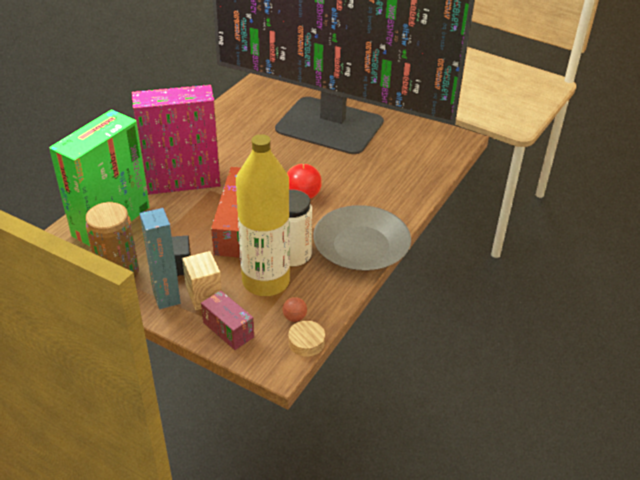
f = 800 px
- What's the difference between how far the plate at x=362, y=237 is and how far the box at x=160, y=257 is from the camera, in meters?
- About 0.23 metres.
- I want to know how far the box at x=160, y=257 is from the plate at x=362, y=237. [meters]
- About 0.42 metres.
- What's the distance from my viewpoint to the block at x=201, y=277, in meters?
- About 1.37 metres.
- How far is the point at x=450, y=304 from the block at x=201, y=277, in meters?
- About 1.22 metres.
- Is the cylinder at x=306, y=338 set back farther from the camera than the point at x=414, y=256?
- No.
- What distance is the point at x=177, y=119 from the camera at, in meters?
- About 1.55 metres.
